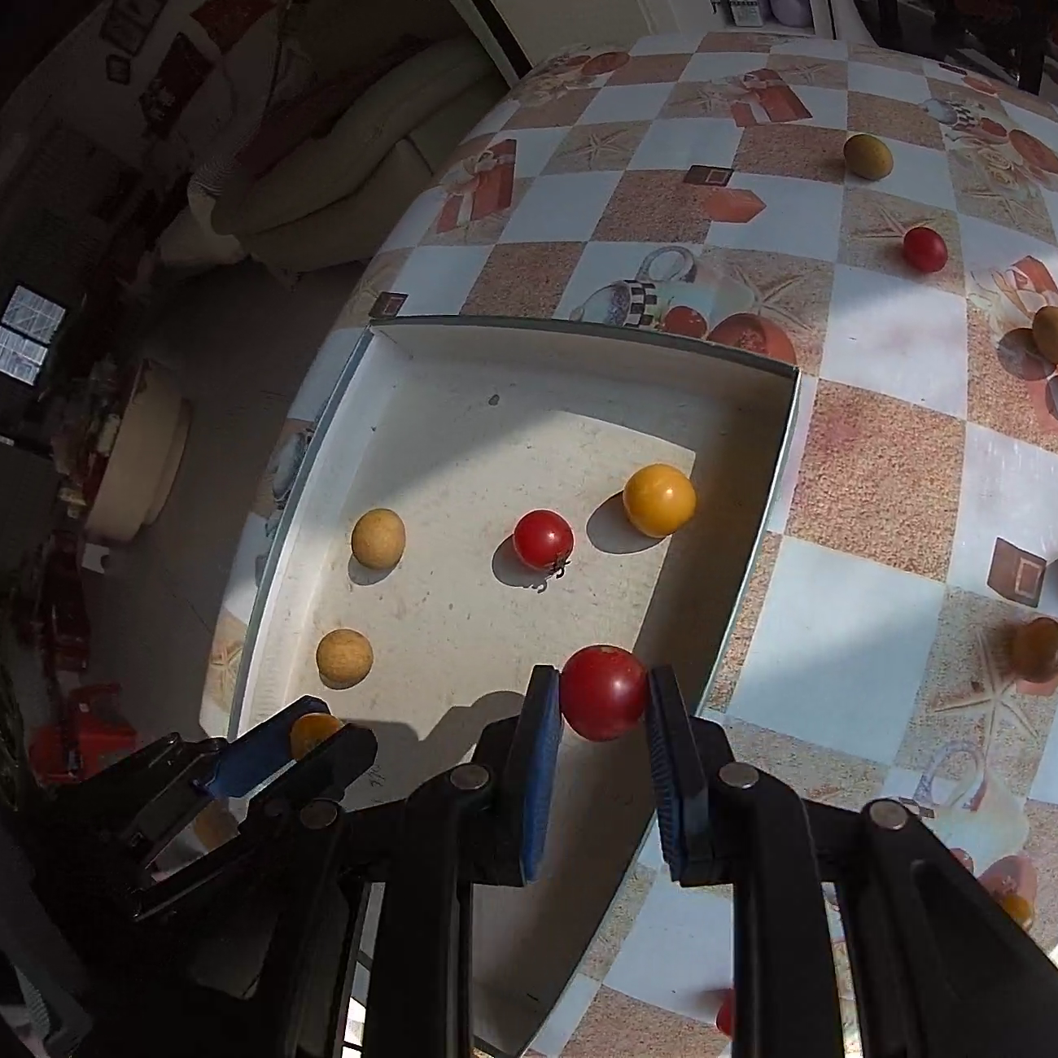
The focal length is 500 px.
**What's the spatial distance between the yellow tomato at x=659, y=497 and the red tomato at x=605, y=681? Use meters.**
Around 0.072 metres.

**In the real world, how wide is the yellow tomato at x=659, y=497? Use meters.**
Around 0.024 metres.

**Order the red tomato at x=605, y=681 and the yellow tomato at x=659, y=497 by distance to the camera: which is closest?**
The red tomato.

